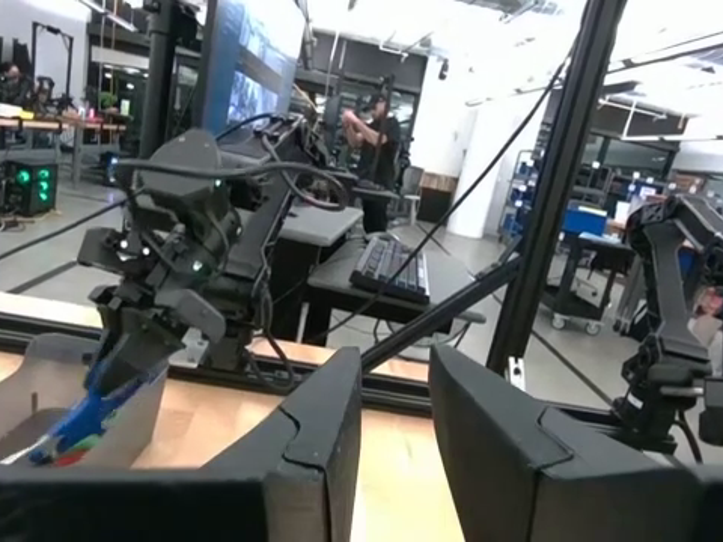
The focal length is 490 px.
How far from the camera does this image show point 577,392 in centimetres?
288.8

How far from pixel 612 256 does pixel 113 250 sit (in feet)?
13.986

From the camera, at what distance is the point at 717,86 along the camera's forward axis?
189.47 inches

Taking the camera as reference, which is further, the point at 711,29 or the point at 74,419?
the point at 711,29

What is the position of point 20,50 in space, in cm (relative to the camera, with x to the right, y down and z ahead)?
(-310.8, -201.0, 431.4)

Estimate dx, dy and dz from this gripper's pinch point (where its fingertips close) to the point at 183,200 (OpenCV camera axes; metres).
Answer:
(-0.152, -0.077, 0.284)

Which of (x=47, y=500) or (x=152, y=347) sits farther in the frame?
(x=152, y=347)

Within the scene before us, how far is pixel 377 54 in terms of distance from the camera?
510.5cm

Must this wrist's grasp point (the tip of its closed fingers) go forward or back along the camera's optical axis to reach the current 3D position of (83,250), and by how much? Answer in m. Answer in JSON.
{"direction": "forward", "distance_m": 0.285}

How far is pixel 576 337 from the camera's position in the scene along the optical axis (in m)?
3.885

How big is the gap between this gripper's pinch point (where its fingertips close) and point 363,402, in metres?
0.549

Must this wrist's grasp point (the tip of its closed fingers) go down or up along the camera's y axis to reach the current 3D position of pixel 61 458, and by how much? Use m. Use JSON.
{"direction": "down", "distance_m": 0.139}

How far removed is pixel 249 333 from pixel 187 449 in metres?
0.175

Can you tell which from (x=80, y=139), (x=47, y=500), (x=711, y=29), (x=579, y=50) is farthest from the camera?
(x=80, y=139)

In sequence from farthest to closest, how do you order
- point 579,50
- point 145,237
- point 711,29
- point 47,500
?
1. point 711,29
2. point 579,50
3. point 145,237
4. point 47,500

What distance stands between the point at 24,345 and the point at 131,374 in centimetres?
27.0

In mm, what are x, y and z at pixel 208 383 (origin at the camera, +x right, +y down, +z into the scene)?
(-194, 142, 610)

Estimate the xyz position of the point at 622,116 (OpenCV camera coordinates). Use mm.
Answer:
(2756, -1631, 5219)

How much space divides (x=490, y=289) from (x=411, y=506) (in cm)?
27.4

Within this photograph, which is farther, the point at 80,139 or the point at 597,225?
the point at 80,139

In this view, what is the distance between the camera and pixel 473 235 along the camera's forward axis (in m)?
5.545

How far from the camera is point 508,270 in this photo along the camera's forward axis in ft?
2.002

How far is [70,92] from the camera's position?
464.5 centimetres

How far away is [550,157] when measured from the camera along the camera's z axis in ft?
1.915

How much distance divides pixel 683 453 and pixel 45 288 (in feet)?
10.103

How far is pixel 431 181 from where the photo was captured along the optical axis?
5.457m

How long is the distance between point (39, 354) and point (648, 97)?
5.877 m
